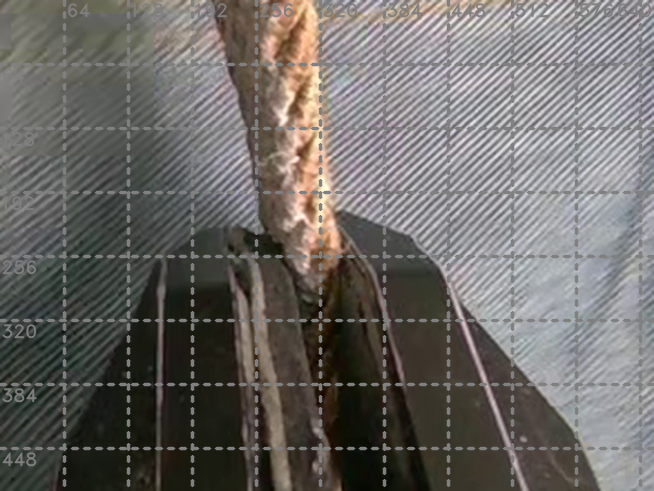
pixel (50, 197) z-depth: 0.10 m
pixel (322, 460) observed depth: 0.07 m
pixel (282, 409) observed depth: 0.07 m
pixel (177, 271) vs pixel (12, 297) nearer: Pixel (177, 271)
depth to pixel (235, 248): 0.08 m
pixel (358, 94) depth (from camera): 0.13 m
